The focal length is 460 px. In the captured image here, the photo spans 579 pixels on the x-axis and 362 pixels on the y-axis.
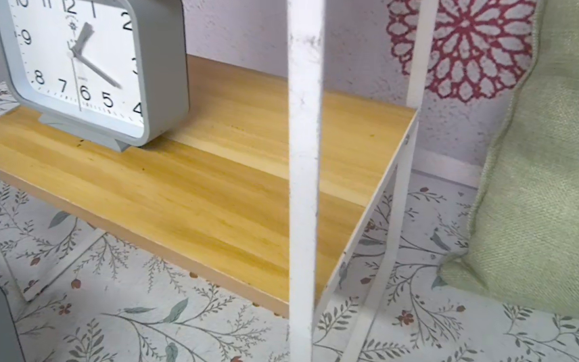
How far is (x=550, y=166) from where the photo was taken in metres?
0.38

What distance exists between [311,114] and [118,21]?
18.4cm

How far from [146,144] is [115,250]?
0.629 ft

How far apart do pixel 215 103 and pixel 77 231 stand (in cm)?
23.7

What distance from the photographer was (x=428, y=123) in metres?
0.58

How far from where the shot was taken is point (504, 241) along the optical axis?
39.8cm

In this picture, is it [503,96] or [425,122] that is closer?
[503,96]

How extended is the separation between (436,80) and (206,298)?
1.160 feet

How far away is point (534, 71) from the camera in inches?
15.91

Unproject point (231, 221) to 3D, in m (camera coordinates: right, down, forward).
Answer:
(-0.034, 0.021, 0.266)

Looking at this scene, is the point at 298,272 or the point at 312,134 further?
the point at 298,272

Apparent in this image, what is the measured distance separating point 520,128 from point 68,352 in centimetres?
42.9

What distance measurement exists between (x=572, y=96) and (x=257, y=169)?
0.26m

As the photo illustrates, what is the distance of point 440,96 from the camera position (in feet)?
1.82

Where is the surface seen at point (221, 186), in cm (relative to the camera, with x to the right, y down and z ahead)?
(-4.4, 0.2, 29.0)

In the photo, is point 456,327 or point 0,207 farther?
point 0,207

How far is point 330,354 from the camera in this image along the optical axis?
39.0cm

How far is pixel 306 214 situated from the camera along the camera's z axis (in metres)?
0.18

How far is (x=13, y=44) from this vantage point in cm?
33.0

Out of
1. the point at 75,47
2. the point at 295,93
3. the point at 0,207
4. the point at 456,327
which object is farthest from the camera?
the point at 0,207

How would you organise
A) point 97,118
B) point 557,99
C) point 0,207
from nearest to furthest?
1. point 97,118
2. point 557,99
3. point 0,207

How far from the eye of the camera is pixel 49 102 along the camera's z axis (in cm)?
34.1

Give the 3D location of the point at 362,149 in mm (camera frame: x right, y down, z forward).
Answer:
(50, -22, 321)
